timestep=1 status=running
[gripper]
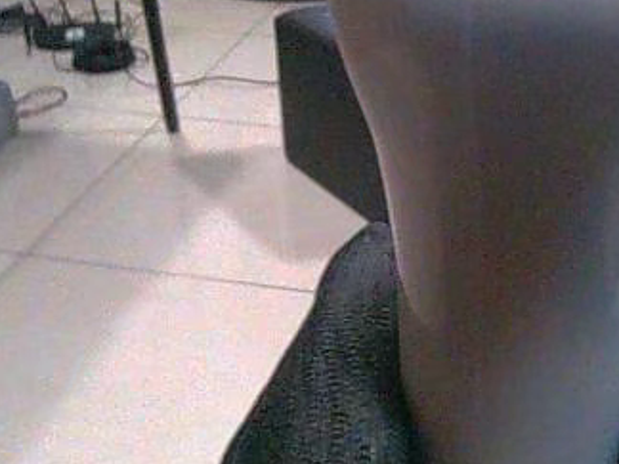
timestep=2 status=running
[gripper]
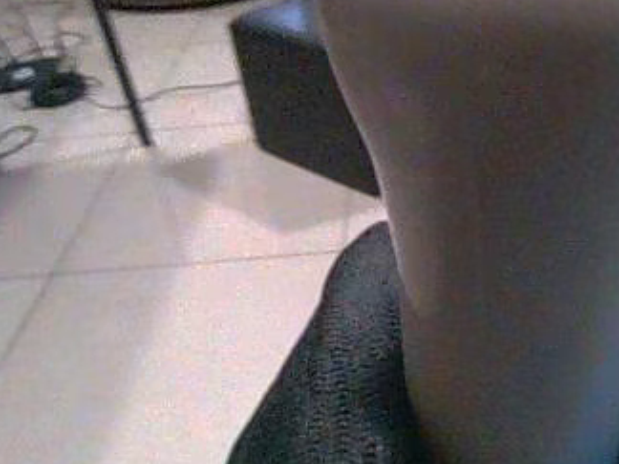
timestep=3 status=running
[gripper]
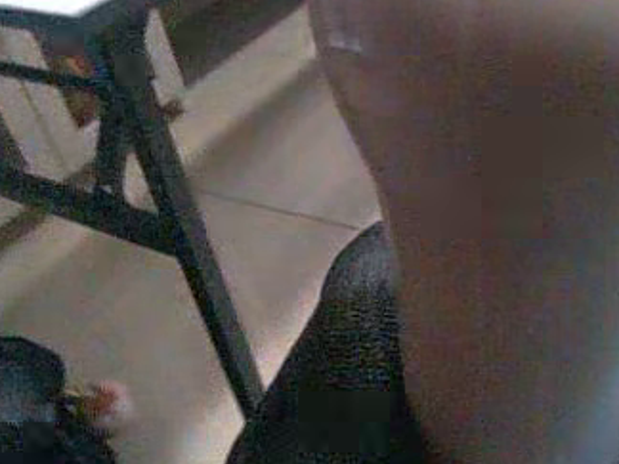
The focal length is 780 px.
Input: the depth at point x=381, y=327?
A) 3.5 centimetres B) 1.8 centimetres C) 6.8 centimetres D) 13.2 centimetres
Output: C) 6.8 centimetres
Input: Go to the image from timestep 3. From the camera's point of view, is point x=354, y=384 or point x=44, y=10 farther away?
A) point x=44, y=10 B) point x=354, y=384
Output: A) point x=44, y=10
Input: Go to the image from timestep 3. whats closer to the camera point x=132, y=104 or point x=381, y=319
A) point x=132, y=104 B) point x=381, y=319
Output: B) point x=381, y=319
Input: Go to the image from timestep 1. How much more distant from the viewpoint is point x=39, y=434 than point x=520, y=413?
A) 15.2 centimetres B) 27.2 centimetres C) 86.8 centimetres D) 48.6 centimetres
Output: C) 86.8 centimetres
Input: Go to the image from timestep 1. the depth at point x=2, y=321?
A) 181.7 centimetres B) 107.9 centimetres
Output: B) 107.9 centimetres
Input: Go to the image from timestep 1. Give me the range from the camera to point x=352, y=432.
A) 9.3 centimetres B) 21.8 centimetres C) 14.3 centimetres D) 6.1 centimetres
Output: D) 6.1 centimetres
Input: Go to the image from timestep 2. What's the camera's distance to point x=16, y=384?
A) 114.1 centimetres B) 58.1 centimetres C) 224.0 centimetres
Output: A) 114.1 centimetres
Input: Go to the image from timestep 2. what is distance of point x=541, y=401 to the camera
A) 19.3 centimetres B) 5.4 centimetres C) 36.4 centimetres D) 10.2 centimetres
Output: B) 5.4 centimetres
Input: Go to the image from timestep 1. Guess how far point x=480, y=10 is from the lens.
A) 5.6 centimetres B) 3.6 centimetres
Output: A) 5.6 centimetres
